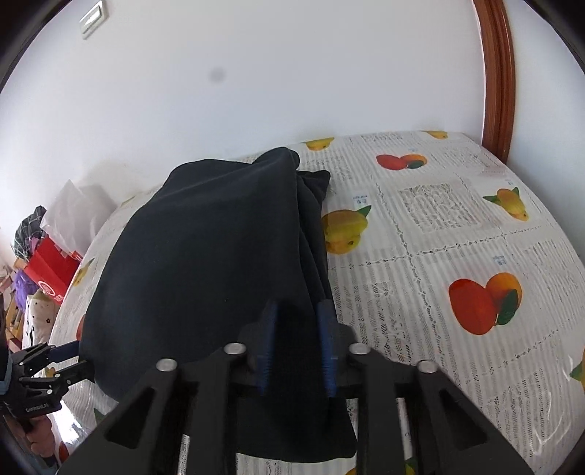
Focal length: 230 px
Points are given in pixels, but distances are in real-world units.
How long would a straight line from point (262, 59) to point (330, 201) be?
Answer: 29.1 centimetres
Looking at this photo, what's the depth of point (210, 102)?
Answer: 33.8 centimetres
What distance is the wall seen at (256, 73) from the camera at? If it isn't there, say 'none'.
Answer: 30.4 centimetres
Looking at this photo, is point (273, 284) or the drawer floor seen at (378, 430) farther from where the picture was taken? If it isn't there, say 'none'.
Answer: none
